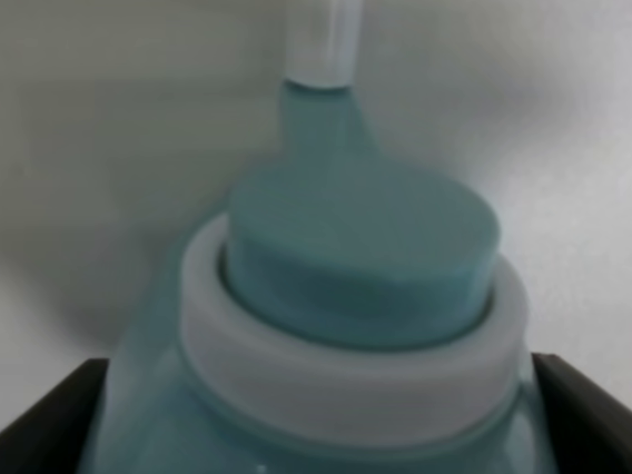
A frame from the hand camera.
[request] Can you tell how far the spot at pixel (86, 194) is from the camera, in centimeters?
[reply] The spot at pixel (86, 194) sits about 13.2 centimeters away.
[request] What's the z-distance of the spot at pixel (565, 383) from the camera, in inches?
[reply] Looks like 4.5 inches.
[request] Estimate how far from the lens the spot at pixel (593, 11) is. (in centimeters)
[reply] I'd estimate 11.2 centimeters.
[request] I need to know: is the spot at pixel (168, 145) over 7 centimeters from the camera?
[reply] yes
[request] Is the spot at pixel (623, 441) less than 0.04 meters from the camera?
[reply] no
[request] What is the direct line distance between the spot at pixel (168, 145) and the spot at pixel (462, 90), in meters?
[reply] The distance is about 0.054 meters.
